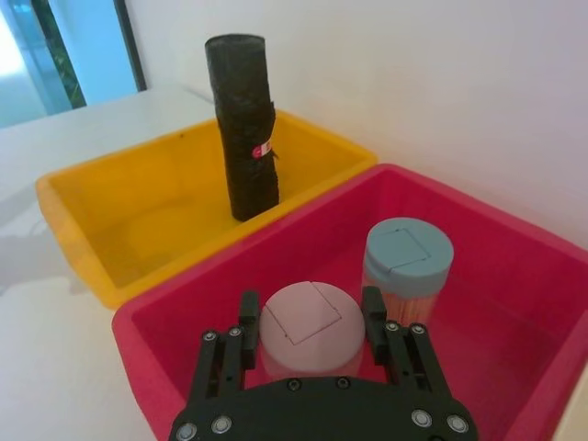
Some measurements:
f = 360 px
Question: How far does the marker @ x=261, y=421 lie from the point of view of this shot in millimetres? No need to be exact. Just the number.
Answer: Marker not found.

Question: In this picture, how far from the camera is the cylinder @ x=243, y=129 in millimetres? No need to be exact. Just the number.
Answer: 294

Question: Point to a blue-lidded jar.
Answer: x=406, y=262

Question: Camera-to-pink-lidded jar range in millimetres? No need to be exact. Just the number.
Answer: 162

